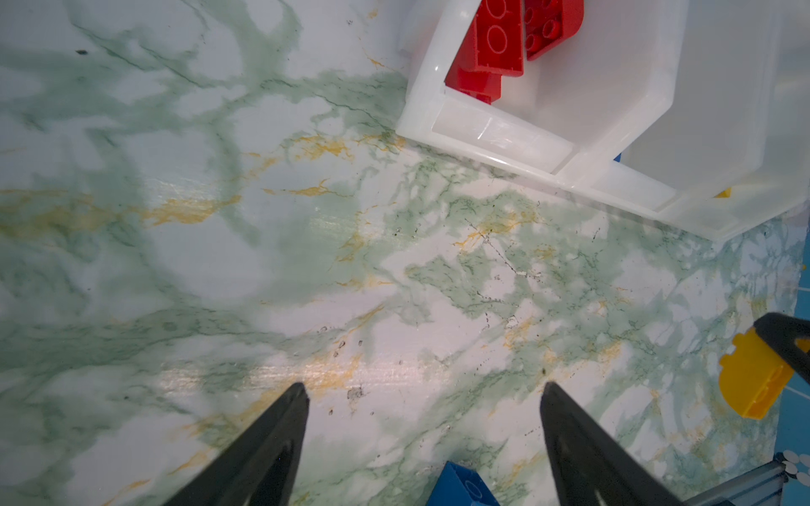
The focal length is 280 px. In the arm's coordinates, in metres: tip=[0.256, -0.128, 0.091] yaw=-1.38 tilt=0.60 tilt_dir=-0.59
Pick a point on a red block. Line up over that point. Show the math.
Red block: at (552, 18)
Going straight down, the gripper lands at: (358, 320)
Error right in the image ≈ 0.118 m
Error up in the image ≈ 0.175 m
Image right, in the arm's axes = (cos(yaw), sin(yaw)) = (cos(-1.38), sin(-1.38)) = (0.190, -0.982)
Image up, in the arm's axes = (-sin(yaw), cos(yaw)) = (0.982, 0.190)
Move = error right × image right + error up × image up = 0.118 × (0.190, -0.982) + 0.175 × (0.982, 0.190) = (0.194, -0.083) m
New position = tip + move = (0.256, -0.128) + (0.194, -0.083) = (0.450, -0.211) m
Length of the move = √(0.194² + (-0.083)²) = 0.211 m
Lined up before moving (within 0.02 m)? 0.211 ≥ 0.02, so no
